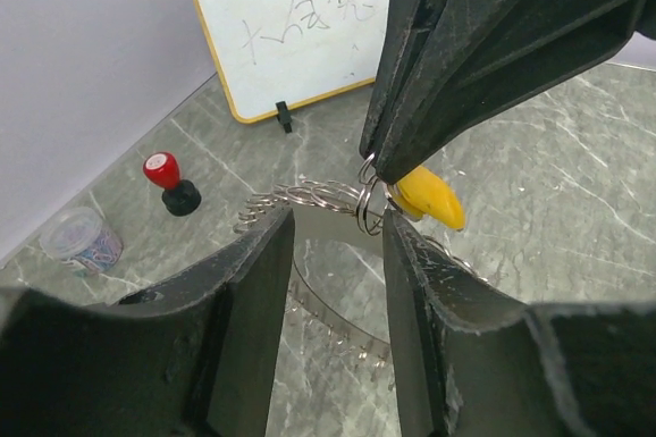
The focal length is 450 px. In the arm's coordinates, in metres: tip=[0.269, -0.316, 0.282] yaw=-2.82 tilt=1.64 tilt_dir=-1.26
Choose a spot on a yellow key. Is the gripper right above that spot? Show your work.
Yellow key: at (422, 193)
Going straight down, the gripper lands at: (414, 434)
Gap right in the picture ≈ 0.022 m
Gap up in the picture ≈ 0.006 m
Picture right, in the arm's axes = (cos(yaw), sin(yaw)) = (cos(-2.82), sin(-2.82)) = (-0.949, -0.316)
Picture up, in the arm's axes = (-sin(yaw), cos(yaw)) = (0.316, -0.949)
Move = gap right * picture right + gap up * picture up = 0.022 * (-0.949, -0.316) + 0.006 * (0.316, -0.949) = (-0.019, -0.013) m
Goal = tip + move = (0.269, -0.316) + (-0.019, -0.013) = (0.250, -0.329) m
Length of the move = sqrt((-0.019)^2 + (-0.013)^2) = 0.023 m
Lined up (within 0.02 m)? 0.023 >= 0.02, so no
